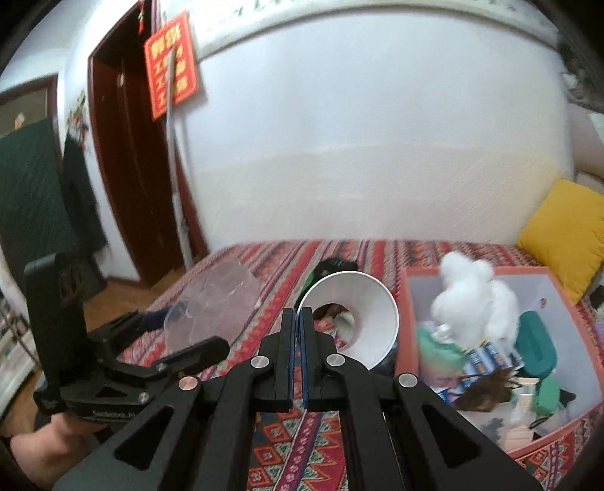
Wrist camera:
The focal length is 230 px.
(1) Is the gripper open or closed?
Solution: closed
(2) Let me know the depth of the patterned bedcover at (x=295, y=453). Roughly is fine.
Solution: It's about 241 millimetres away.
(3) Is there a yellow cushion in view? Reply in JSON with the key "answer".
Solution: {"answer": "yes"}
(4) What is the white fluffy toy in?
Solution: a box with a pinkish-orange rim
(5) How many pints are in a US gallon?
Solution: 8 pints
